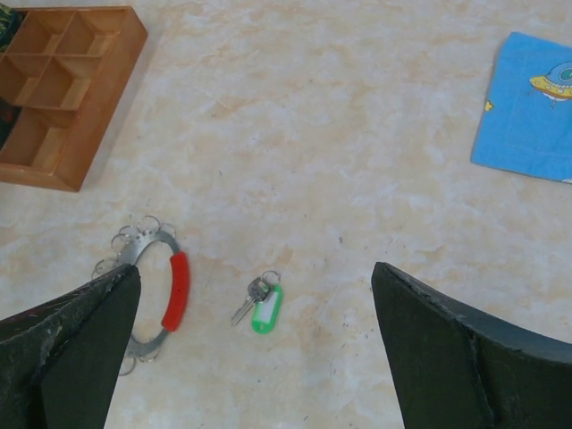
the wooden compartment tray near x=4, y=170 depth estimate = 44.2 centimeters
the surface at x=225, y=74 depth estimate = 50.0 centimeters
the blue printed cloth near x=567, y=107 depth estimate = 39.3 centimeters
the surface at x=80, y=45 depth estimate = 54.3 centimeters
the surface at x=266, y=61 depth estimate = 49.8 centimeters
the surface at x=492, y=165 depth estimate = 39.2 centimeters
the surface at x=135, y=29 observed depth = 52.5 centimeters
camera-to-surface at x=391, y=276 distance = 13.0 centimeters
